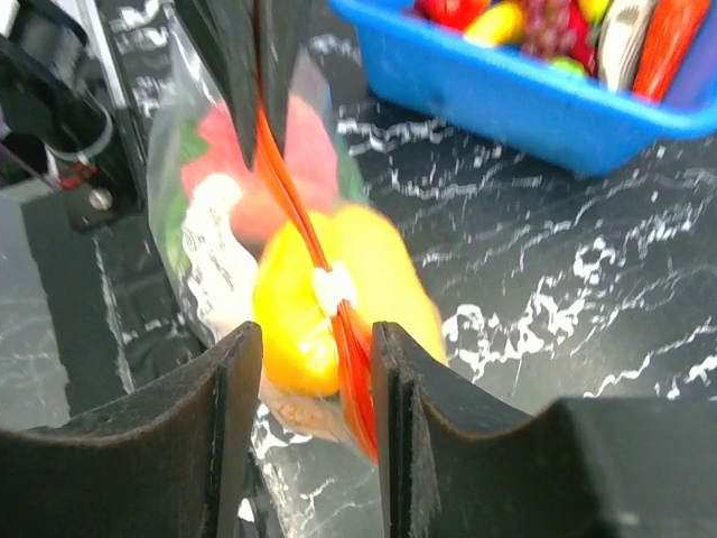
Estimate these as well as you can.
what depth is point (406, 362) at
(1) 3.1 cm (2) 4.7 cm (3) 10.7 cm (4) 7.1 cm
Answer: 3
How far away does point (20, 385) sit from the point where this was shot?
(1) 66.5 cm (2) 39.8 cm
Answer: 2
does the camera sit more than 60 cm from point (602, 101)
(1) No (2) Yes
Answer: 1
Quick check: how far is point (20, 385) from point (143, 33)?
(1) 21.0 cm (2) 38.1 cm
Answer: 2
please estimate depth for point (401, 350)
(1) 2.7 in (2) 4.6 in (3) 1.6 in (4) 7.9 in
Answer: 2
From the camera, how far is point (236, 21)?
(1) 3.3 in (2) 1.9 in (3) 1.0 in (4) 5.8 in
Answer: 4
